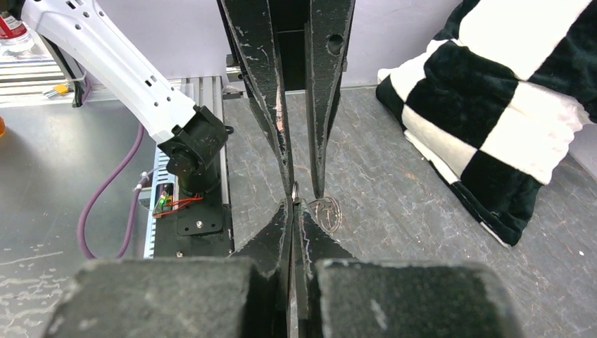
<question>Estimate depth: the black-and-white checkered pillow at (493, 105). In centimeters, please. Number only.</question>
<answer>47.9</answer>
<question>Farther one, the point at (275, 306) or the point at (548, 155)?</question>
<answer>point at (548, 155)</answer>
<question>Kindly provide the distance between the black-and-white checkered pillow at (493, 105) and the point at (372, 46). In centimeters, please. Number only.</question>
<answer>34.9</answer>
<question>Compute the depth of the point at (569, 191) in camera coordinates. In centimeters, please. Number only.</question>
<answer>56.9</answer>
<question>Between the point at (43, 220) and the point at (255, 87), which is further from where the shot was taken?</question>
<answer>point at (43, 220)</answer>
